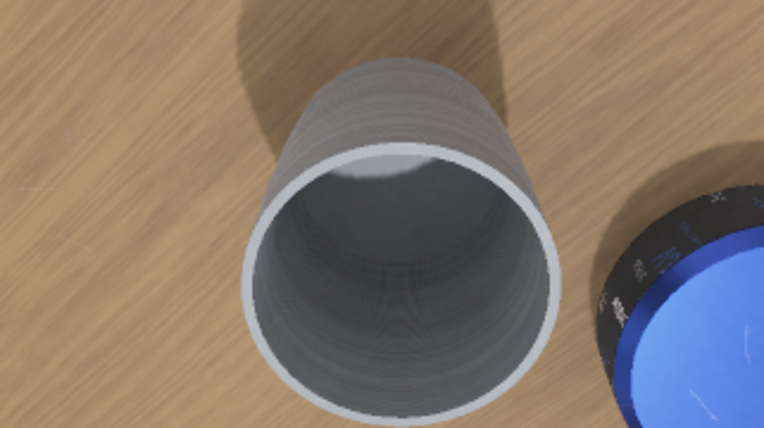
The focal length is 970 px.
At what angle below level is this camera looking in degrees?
67°
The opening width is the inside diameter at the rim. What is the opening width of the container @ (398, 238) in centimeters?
6.4 centimeters
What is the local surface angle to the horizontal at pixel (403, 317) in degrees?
88°
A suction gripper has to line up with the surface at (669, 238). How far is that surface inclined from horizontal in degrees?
90°
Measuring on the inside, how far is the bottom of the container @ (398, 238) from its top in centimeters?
7.8 centimeters
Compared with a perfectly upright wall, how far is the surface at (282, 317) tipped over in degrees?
0°
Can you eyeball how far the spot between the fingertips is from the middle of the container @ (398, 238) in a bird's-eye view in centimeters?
3.0 centimeters
